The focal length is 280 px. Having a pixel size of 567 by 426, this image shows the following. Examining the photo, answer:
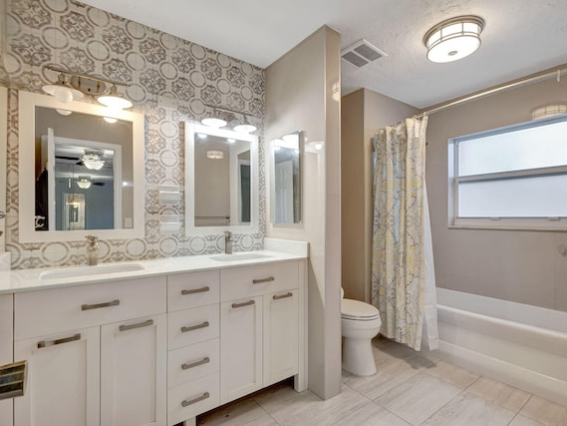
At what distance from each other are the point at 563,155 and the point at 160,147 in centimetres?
335

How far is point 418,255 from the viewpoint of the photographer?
2316 mm

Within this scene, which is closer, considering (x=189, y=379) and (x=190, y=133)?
(x=189, y=379)

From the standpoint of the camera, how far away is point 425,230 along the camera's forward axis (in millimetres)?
2320

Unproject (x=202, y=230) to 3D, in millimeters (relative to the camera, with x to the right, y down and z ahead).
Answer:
(-623, 138, 2230)

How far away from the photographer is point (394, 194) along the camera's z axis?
8.37ft

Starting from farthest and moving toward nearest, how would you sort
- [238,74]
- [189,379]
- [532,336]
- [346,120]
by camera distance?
[346,120] → [238,74] → [532,336] → [189,379]

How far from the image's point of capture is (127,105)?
1880mm

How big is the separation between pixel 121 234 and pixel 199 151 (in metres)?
0.81

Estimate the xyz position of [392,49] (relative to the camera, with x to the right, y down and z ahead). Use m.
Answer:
(0.85, -1.27, 2.18)

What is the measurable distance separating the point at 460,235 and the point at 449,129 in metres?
1.17

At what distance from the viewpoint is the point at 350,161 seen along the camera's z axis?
117 inches

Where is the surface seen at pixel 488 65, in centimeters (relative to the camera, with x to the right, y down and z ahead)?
(175, -125, 236)

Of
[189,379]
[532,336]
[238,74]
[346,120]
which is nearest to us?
[189,379]

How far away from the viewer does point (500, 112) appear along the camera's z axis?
8.81ft

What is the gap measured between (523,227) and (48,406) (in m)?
3.55

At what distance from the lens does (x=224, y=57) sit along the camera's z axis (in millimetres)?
2340

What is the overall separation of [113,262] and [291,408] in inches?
58.6

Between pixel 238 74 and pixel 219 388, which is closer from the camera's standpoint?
pixel 219 388

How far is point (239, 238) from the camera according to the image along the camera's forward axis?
240 centimetres

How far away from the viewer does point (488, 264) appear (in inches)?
109

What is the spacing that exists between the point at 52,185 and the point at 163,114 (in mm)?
824

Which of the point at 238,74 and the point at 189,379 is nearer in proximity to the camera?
the point at 189,379
